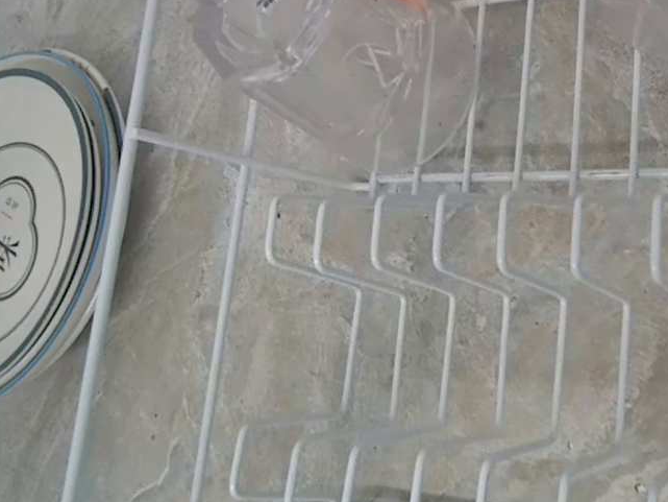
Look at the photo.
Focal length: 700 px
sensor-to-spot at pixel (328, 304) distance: 37.5 cm
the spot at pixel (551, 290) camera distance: 29.3 cm
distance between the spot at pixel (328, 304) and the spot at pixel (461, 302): 7.6 cm
